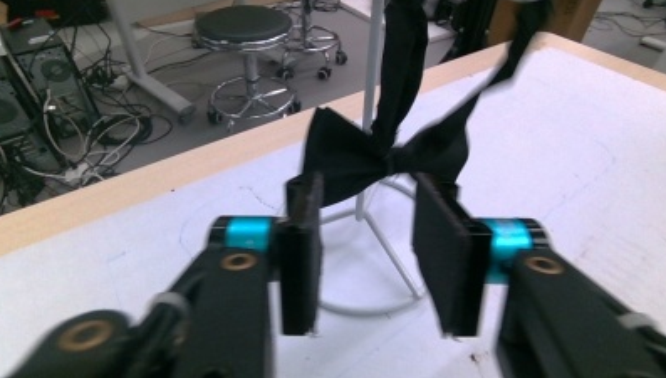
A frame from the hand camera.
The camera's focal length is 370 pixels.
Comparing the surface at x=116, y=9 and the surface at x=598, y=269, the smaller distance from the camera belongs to the surface at x=598, y=269.
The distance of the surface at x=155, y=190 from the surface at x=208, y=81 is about one thousand five hundred fifty-five millimetres.
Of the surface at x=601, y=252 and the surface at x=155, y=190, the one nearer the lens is the surface at x=601, y=252.
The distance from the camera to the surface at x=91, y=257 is two hundred sixty-eight millimetres.
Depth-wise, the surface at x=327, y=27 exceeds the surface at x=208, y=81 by four hundred ninety-three millimetres.
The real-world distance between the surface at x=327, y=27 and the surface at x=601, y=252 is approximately two thousand two hundred twenty-nine millimetres.
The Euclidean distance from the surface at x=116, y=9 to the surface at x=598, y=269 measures one thousand seven hundred fifty-nine millimetres.
